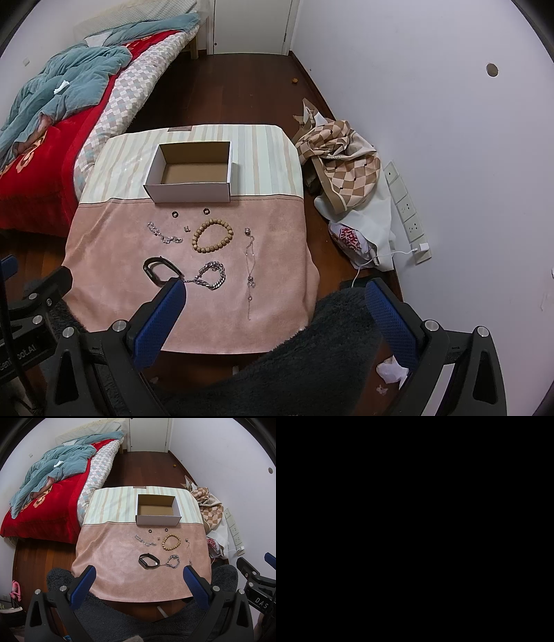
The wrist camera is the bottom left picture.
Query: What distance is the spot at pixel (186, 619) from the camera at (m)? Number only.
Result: 0.236
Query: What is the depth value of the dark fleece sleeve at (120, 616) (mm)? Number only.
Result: 257
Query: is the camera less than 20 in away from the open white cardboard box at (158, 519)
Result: yes
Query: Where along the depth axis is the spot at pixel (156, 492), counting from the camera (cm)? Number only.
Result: 54.1
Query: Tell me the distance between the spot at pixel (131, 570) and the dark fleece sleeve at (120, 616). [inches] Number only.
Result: 6.7
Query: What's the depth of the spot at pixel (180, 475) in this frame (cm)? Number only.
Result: 138.3
